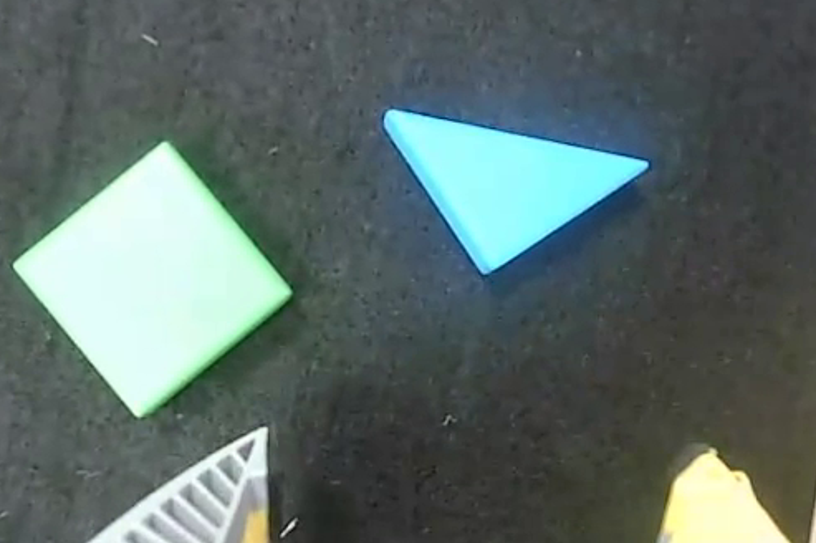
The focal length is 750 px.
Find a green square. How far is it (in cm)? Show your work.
Position in the image: (153, 275)
Edges: (88, 201), (218, 359)
Span in the image = √((218 − 88)² + (359 − 201)²) = 205 px
Actual span ≈ 3.6 cm
Depth = focal length × actual span ÷ span in the image = 750 × 3.6 ÷ 205 = 13.2 cm
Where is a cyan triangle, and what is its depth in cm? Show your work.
Position in the image: (507, 197)
Edges: (488, 273), (517, 132)
Span in the image = √((517 − 488)² + (273 − 132)²) = 144 px
Actual span ≈ 2.6 cm
Depth = focal length × actual span ÷ span in the image = 750 × 2.6 ÷ 144 = 13.5 cm
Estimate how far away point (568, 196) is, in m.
0.13
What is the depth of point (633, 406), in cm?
14.2
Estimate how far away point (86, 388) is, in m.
0.14
